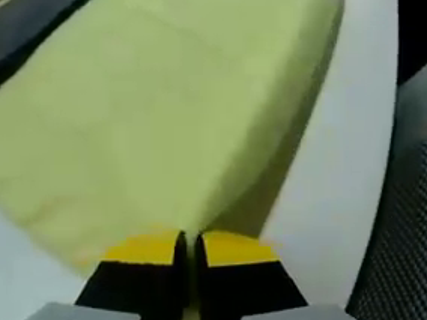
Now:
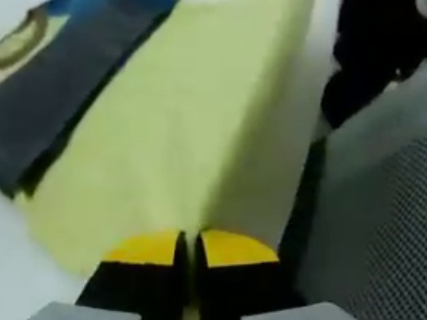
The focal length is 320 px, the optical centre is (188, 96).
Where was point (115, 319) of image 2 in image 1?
on the gripper
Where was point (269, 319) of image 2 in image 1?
on the gripper
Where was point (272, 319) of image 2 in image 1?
on the gripper
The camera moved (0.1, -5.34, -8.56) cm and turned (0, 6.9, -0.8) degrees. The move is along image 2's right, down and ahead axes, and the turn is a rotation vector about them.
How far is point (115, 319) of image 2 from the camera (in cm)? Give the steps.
Same point in image 1: it moves with the camera, so can't triangulate
Estimated depth: about 6.0 cm
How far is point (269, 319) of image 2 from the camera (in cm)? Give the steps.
Same point in image 1: it moves with the camera, so can't triangulate
Estimated depth: about 5.9 cm
